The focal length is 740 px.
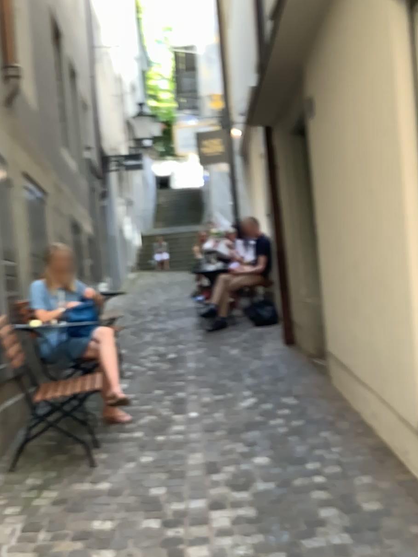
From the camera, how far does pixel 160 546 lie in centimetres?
301

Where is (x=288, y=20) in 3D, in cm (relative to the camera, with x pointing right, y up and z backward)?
(51, 167, -498)

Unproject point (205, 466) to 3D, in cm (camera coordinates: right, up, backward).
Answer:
(-2, -103, -401)

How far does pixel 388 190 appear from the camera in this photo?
361 cm

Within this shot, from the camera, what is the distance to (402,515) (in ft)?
10.2

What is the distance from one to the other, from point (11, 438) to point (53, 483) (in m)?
0.78

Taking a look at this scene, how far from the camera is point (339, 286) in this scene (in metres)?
4.86

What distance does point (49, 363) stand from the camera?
4865mm

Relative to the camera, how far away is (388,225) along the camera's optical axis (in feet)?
12.1

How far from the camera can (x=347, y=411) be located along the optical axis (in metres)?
4.80

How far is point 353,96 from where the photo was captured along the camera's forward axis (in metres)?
4.08

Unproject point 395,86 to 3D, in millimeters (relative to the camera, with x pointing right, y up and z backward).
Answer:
(835, 857, -3420)

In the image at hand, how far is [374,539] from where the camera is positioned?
114 inches
